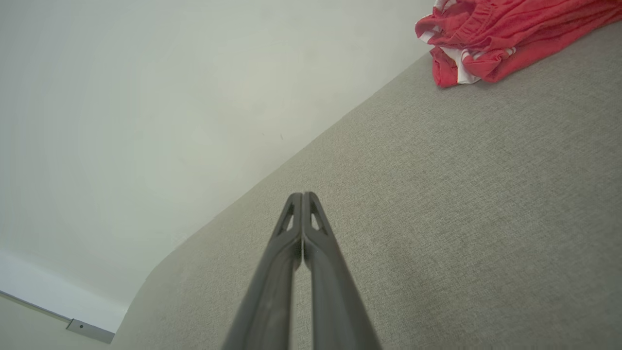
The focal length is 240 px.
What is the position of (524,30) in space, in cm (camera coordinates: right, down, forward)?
(20.5, -15.7, 21.5)

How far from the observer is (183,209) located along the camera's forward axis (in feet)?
2.56

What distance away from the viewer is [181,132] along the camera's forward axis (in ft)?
2.11

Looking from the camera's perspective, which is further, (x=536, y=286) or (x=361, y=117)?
(x=361, y=117)

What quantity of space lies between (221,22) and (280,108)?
0.723 ft

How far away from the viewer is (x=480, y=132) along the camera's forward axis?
21.4cm

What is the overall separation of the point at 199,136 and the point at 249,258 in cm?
46.7

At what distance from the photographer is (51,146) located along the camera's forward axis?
651mm

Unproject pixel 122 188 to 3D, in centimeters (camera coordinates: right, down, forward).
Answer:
(-59.9, -1.7, 73.2)

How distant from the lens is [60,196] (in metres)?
0.74

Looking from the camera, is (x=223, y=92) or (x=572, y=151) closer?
(x=572, y=151)

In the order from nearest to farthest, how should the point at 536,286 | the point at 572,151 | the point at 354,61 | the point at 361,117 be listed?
the point at 536,286 → the point at 572,151 → the point at 361,117 → the point at 354,61

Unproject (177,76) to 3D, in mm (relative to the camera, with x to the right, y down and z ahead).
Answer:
(-327, -285, 567)

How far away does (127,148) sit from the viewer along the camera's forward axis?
2.173ft

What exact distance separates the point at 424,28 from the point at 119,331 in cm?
81.9

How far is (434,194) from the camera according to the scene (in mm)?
205

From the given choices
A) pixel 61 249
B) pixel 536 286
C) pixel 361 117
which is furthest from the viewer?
pixel 61 249

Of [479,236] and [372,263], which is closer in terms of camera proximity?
[479,236]

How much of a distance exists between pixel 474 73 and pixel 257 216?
1.117ft

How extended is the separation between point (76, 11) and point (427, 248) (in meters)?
0.82

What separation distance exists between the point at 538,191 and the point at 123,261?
1.21 m

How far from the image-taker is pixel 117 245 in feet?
2.83

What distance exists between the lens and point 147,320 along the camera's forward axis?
1.400ft
